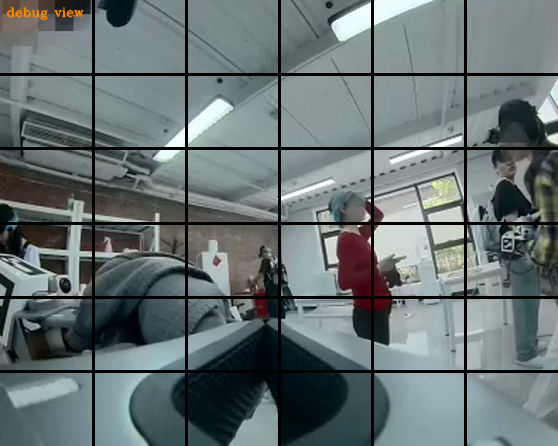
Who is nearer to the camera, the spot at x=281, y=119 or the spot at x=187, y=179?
The spot at x=281, y=119
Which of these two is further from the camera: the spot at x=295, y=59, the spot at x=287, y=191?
The spot at x=287, y=191
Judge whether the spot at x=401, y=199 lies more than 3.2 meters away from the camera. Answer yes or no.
Yes
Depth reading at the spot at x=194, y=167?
3.24 meters
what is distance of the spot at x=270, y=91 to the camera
1.73 meters
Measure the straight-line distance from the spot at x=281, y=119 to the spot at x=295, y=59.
0.95 meters
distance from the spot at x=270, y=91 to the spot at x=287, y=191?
2.89 meters
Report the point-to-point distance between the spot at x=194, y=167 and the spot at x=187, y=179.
0.49 meters
